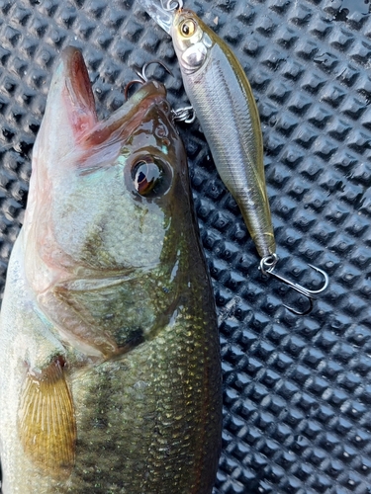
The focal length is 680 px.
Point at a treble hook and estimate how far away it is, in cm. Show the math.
Pixel: (298, 288)
Edges: (260, 261), (315, 294)
Size in the image = √((315 − 260)² + (294 − 261)²) = 64 px
True size ≈ 2.0 cm
Distance from the camera = focal length × true size ÷ size in the image = 680 × 2.0 ÷ 64 = 21.2 cm
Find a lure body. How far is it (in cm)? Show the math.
Pixel: (227, 121)
Edges: (187, 10), (272, 253)
Size in the image = √((272 − 187)² + (253 − 10)²) = 257 px
True size ≈ 7.4 cm
Distance from the camera = focal length × true size ÷ size in the image = 680 × 7.4 ÷ 257 = 19.6 cm
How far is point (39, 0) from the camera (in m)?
0.208
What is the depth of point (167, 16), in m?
0.197
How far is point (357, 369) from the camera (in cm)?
21.7
